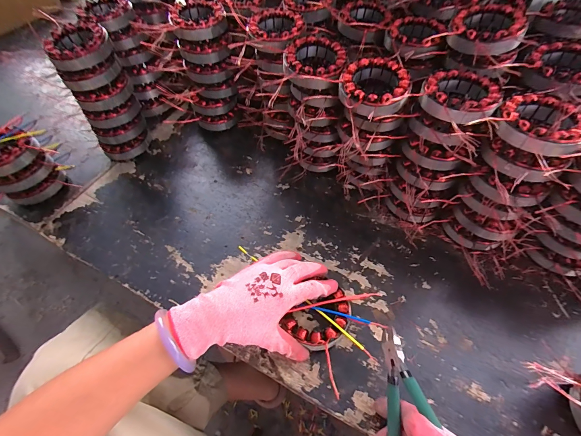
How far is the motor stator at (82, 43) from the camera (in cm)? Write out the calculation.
Edges: (43, 46), (112, 46)
Actual size ≈ 10.4 cm
Apparent size = 112 − 43 = 69 px
Focal length ≈ 290 px
Distance from the camera = focal length × actual size ÷ apparent size = 290 × 10.4 ÷ 69 = 43.7 cm
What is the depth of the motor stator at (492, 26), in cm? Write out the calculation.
Edges: (449, 27), (528, 27)
Actual size ≈ 10.2 cm
Apparent size = 528 − 449 = 79 px
Distance from the camera = focal length × actual size ÷ apparent size = 290 × 10.2 ÷ 79 = 37.4 cm
